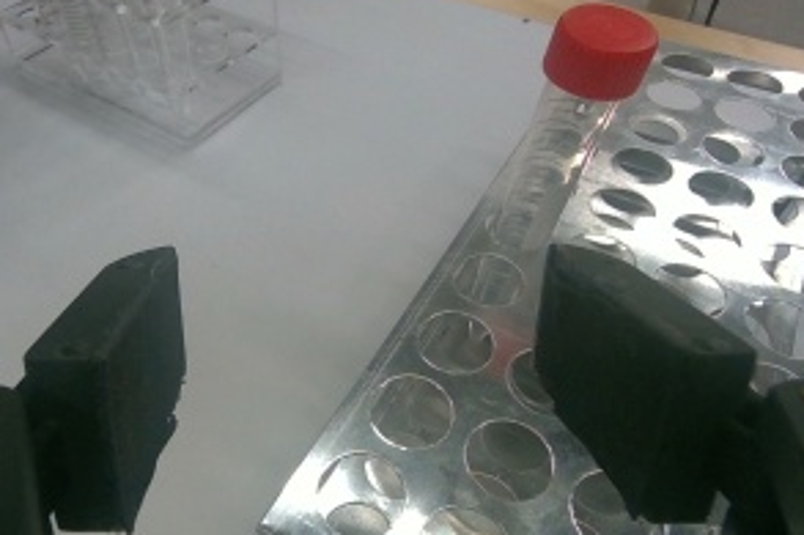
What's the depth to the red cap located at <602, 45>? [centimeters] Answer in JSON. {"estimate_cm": 12.0}
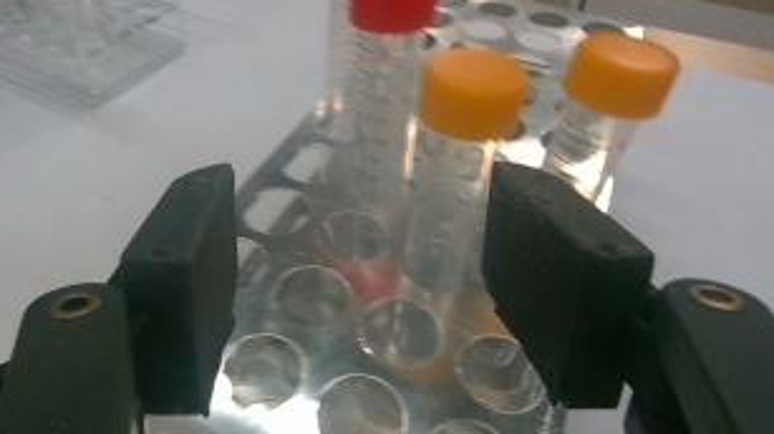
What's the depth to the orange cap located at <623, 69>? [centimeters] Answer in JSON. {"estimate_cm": 11.1}
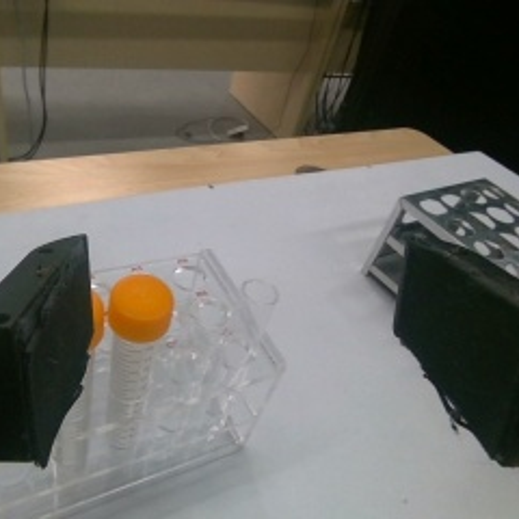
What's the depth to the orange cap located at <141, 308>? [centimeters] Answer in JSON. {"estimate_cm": 14.6}
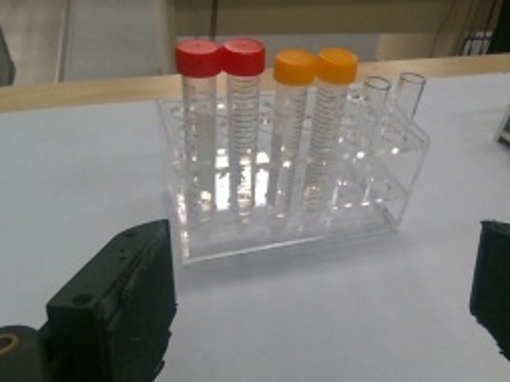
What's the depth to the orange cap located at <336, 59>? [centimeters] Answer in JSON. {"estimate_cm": 21.7}
